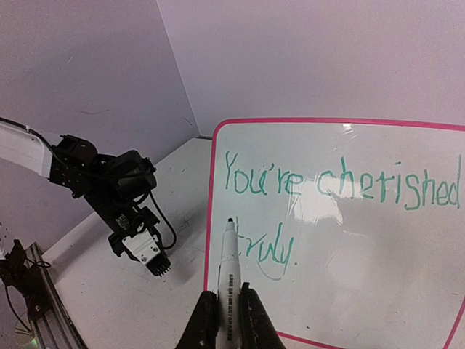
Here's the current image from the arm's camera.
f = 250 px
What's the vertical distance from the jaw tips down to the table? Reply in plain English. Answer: I'd estimate 0.274 metres.
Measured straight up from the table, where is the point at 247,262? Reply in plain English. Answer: It's 0.101 metres up.
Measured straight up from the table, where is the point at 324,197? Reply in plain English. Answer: Its height is 0.182 metres.
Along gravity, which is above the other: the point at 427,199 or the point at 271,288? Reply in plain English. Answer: It's the point at 427,199.
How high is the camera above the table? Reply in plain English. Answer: The camera is at 0.365 metres.
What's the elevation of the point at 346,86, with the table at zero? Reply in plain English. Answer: Its height is 0.178 metres.
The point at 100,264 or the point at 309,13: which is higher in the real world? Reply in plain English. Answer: The point at 309,13 is higher.
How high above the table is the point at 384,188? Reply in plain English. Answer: It's 0.196 metres up.
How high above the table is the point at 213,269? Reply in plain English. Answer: Its height is 0.080 metres.
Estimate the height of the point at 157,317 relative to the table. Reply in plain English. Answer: It's 0.000 metres up.
